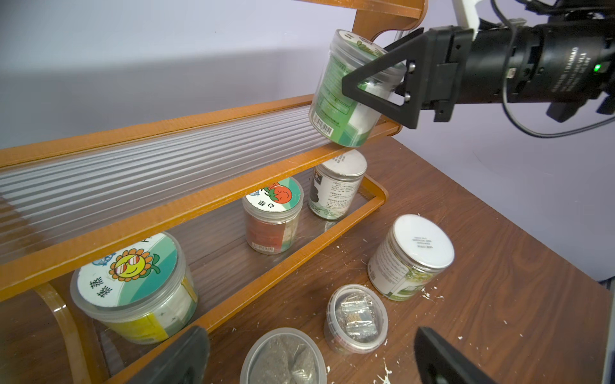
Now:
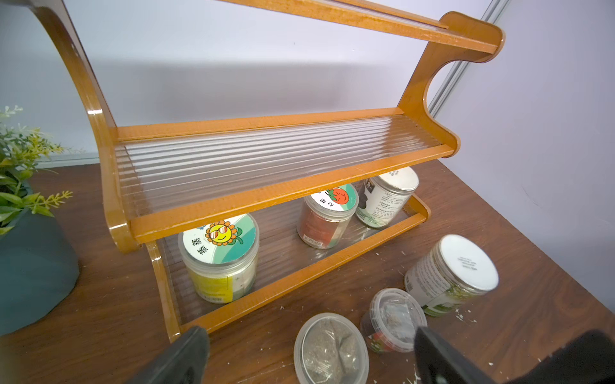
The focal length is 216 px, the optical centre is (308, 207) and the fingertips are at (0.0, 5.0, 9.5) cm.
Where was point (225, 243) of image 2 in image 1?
[136, 277]
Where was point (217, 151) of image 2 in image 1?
[113, 167]
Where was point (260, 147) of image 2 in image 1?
[172, 154]
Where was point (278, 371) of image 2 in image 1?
out of view
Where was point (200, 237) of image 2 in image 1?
[102, 276]
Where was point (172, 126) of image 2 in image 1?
[48, 145]
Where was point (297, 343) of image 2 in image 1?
[242, 374]
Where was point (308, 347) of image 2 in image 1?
[256, 374]
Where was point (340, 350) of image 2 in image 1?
[292, 370]
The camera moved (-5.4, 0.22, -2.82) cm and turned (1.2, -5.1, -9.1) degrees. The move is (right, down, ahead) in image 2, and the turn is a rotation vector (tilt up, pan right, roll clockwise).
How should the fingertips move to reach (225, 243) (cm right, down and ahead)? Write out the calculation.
In image 1: (136, 277)
Lens distortion: small
With the camera's turn undone = (136, 277) rotated by (-1.2, 5.1, 9.1) degrees = (156, 252)
Shift in x = 156 - 225 = -69 px
Pixels from centre = 156 - 308 = -152 px
Depth = (focal length · move right - pixels from centre · move ahead) / shift = (216 · (-5.4) - (-152) · (-2.82)) / (-69) = (-1166.4 - 428.64) / (-69) = -1595.04 / (-69) = 23.1 cm
Right of the camera ≈ -8.9 cm
Down from the camera ≈ 3.6 cm
Offset = (right, down, depth) - fingertips = (-8.9, 3.6, 23.1) - (0.0, 5.0, 9.5) = (-8.9, -1.4, 13.6) cm
If I closed now, would that point be between the fingertips? no
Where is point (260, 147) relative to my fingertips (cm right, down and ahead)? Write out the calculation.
In image 1: (172, 154)
Lens distortion: small
With the camera's turn undone = (172, 154) rotated by (-1.2, 5.1, 9.1) degrees = (207, 143)
Shift in x = 207 - 260 = -53 px
Pixels from centre = 207 - 308 = -101 px
Depth = (focal length · move right - pixels from centre · move ahead) / shift = (216 · (-5.4) - (-101) · (-2.82)) / (-53) = (-1166.4 - 284.82) / (-53) = -1451.22 / (-53) = 27.4 cm
Right of the camera ≈ -6.0 cm
Down from the camera ≈ -7.3 cm
Offset = (right, down, depth) - fingertips = (-6.0, -7.3, 27.4) - (0.0, 5.0, 9.5) = (-6.0, -12.3, 17.9) cm
If I closed now, would that point be between the fingertips? no
